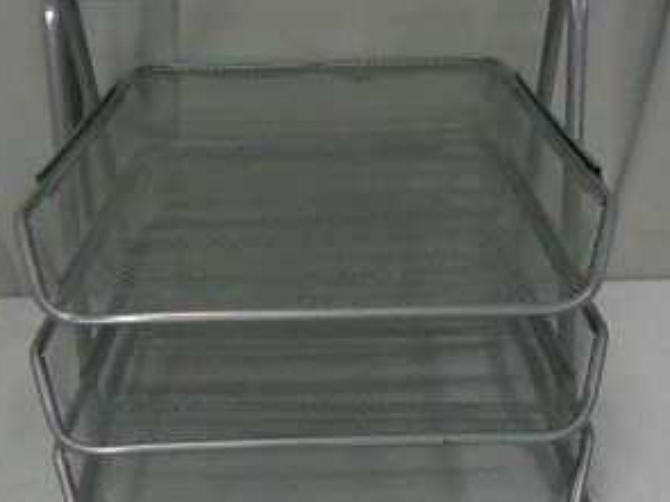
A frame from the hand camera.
Is the spot at (312, 312) farther from the camera than the spot at (364, 78)? Answer yes or no. -> No
Distance between the spot at (419, 164) and the spot at (5, 130) please
[mm] Roughly is fine. Use a full sentence. -> The Euclidean distance from the spot at (419, 164) to the spot at (5, 130) measures 302 millimeters.
Is the camera more than 330 millimeters away from the spot at (180, 173)? Answer yes or no. -> Yes
Estimate depth: the spot at (480, 189). [mm] Roughly is fine. Use a full sentence. -> The spot at (480, 189) has a depth from the camera of 702 millimeters.
Tell me the distance from the camera to the spot at (151, 191). [mm] Roughly is fine. Use a full sentence. -> The depth of the spot at (151, 191) is 672 millimeters.
Depth of the spot at (5, 130) from the viewer? [mm] Roughly is fine. Use a full sentence. -> The camera is separated from the spot at (5, 130) by 643 millimeters.
camera to the spot at (419, 164) distance pls
[mm] Roughly is fine. Use a full sentence. -> From the viewpoint of this photo, the spot at (419, 164) is 700 millimeters away.
